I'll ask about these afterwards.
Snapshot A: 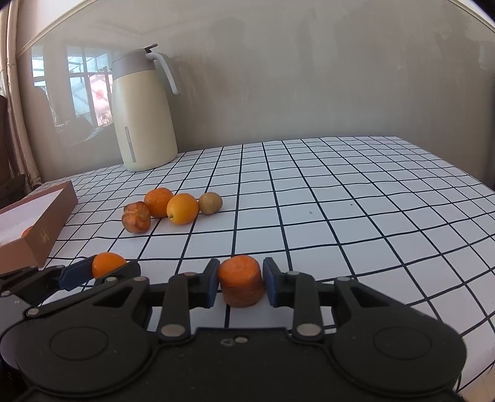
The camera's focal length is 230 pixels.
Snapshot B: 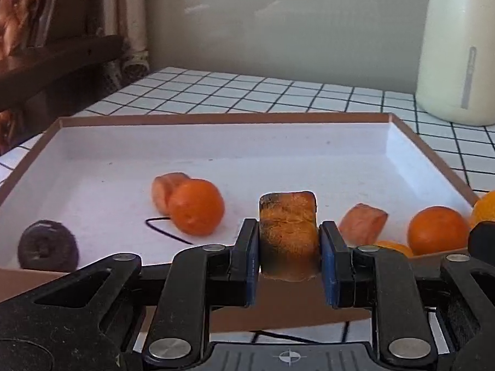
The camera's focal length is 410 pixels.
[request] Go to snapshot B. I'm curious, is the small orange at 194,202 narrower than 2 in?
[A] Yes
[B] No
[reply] A
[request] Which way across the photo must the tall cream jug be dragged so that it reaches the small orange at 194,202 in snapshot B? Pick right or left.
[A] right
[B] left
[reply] B
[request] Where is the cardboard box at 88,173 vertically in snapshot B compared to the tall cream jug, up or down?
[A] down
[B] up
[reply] A
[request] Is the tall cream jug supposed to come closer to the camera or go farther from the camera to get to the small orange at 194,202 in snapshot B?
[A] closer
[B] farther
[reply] A
